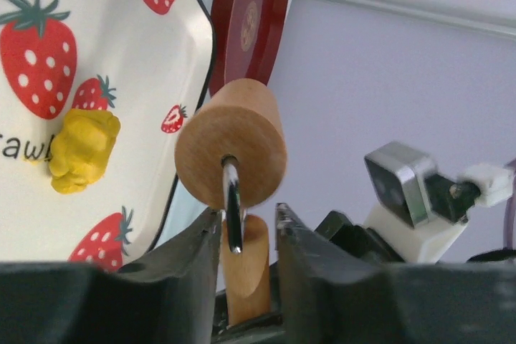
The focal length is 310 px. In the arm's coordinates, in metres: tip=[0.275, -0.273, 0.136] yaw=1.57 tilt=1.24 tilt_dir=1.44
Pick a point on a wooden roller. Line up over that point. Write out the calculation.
Wooden roller: at (247, 265)
Where the gripper would land: (31, 145)
Offset right in the image: about -0.017 m, ignoring height (the point only appears right of the landing spot because of the viewpoint)
Offset up in the image: about -0.027 m
Image right, in the arm's axes = (cos(yaw), sin(yaw)) = (cos(1.57), sin(1.57)) = (0.001, 1.000)
Image up, in the arm's axes = (-sin(yaw), cos(yaw)) = (-1.000, 0.001)
Move = offset right * image right + offset up * image up = -0.017 * (0.001, 1.000) + (-0.027) * (-1.000, 0.001) = (0.027, -0.017) m
Target = tip + move = (0.275, -0.273) + (0.027, -0.017) = (0.302, -0.290) m
Length of the move = sqrt(0.027^2 + (-0.017)^2) = 0.032 m
Already lined up (within 0.02 m)? 0.032 >= 0.02, so no
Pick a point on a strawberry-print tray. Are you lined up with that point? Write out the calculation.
Strawberry-print tray: at (46, 56)
Where the gripper would land: (31, 145)
Offset right in the image: about 0.038 m
Offset up in the image: about 0.031 m
Image right, in the arm's axes = (cos(yaw), sin(yaw)) = (cos(1.57), sin(1.57)) = (0.001, 1.000)
Image up, in the arm's axes = (-sin(yaw), cos(yaw)) = (-1.000, 0.001)
Move = offset right * image right + offset up * image up = 0.038 * (0.001, 1.000) + 0.031 * (-1.000, 0.001) = (-0.031, 0.038) m
Target = tip + move = (0.275, -0.273) + (-0.031, 0.038) = (0.244, -0.235) m
Length of the move = sqrt((-0.031)^2 + 0.038^2) = 0.049 m
Lined up (within 0.02 m)? 0.049 >= 0.02, so no
